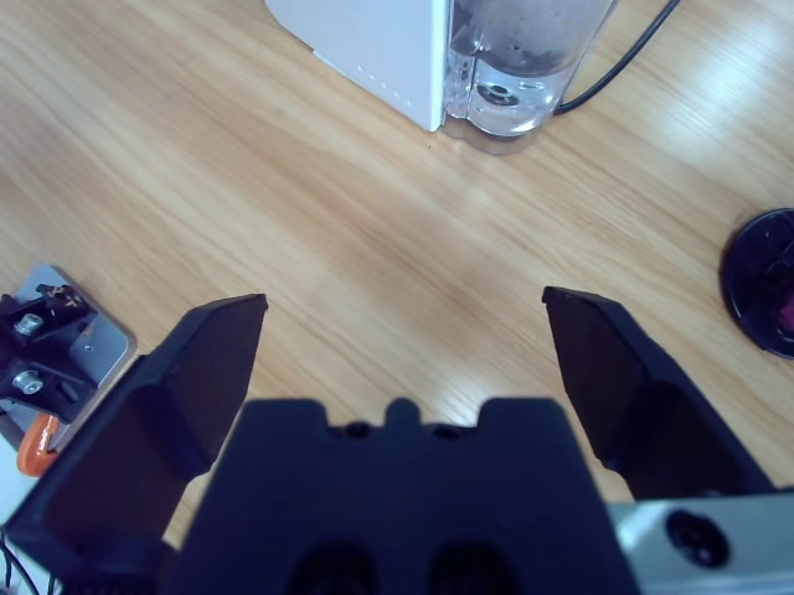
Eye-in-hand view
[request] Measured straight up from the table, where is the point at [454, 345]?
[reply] 0.000 m
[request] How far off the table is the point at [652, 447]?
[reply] 0.193 m
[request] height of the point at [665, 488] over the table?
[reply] 0.196 m
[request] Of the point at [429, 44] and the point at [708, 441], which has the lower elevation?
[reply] the point at [429, 44]
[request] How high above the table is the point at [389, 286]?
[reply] 0.000 m
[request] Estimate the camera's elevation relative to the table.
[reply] 0.275 m
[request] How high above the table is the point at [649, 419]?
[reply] 0.194 m
